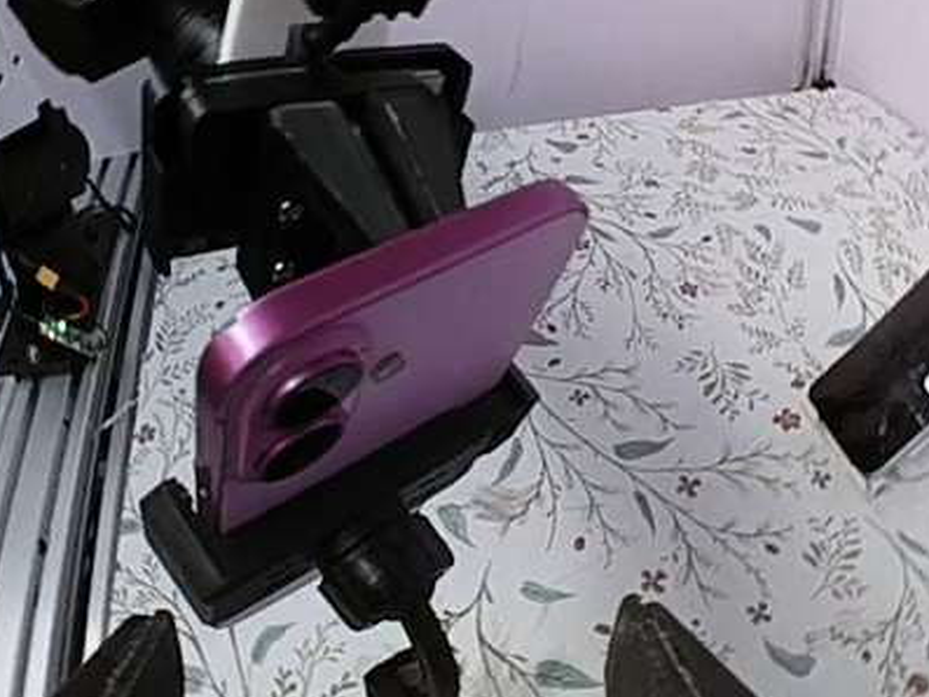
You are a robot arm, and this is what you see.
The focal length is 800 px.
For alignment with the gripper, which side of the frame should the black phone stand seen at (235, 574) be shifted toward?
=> right
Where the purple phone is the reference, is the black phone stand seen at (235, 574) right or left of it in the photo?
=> left
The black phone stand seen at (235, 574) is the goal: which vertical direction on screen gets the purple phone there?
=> down
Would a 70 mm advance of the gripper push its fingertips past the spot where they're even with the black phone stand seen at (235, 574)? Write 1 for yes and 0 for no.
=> 1
